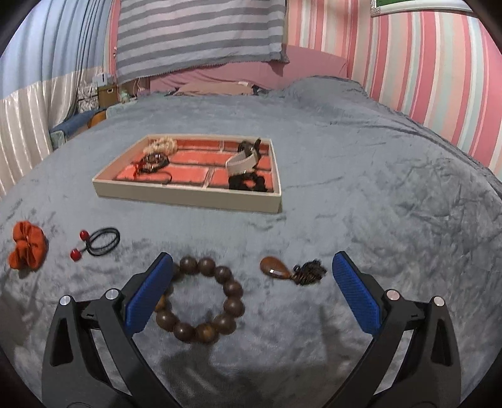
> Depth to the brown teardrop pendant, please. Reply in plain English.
Approximately 20.4 cm.
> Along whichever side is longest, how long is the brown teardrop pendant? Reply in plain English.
4.0 cm or so.
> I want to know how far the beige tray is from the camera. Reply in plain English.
27.1 cm.
